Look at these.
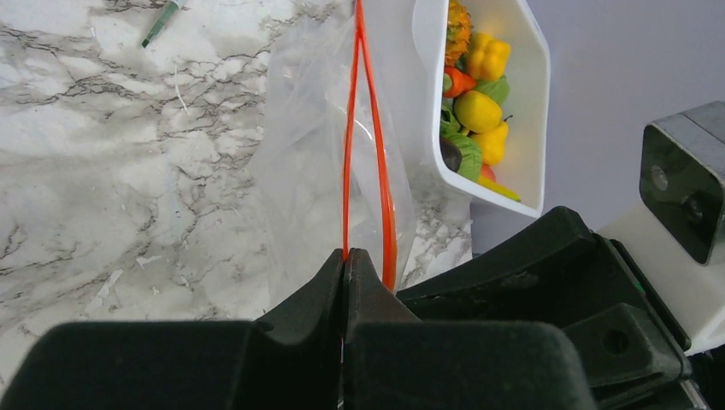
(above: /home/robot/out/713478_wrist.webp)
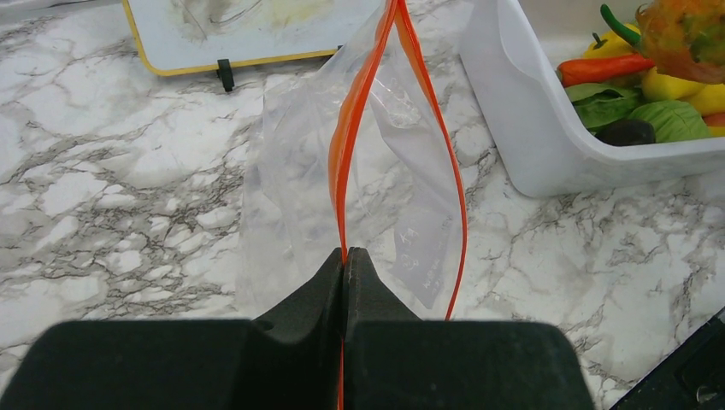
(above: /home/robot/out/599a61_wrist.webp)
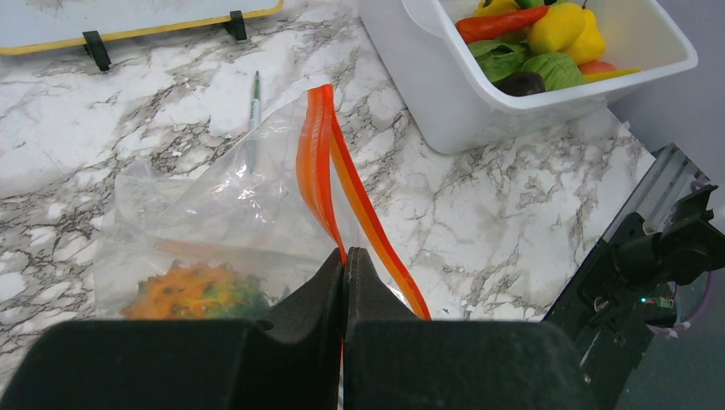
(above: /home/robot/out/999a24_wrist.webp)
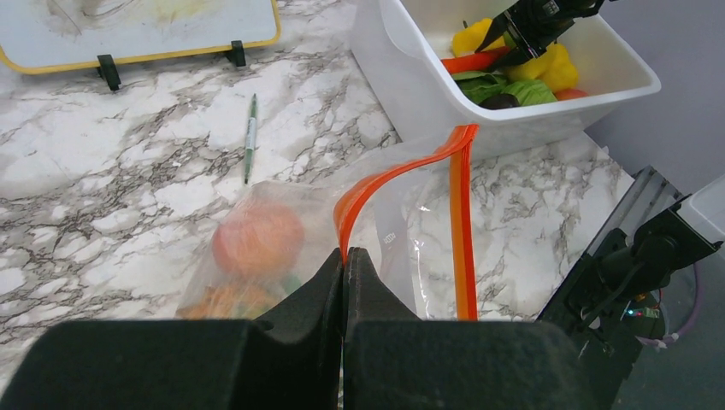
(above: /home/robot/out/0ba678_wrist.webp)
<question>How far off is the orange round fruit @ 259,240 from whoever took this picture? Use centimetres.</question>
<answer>~37.6 cm.</answer>
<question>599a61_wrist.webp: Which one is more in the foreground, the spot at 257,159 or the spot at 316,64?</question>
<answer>The spot at 257,159.</answer>
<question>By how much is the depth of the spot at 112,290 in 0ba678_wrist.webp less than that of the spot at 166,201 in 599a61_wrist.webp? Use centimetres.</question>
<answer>6.0 cm.</answer>
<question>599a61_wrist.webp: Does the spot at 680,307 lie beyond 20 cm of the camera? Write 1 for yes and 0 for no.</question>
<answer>1</answer>
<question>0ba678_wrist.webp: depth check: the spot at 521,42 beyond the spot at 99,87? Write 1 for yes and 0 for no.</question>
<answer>1</answer>
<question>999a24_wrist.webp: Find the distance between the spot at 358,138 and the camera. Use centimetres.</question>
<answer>~45.4 cm.</answer>
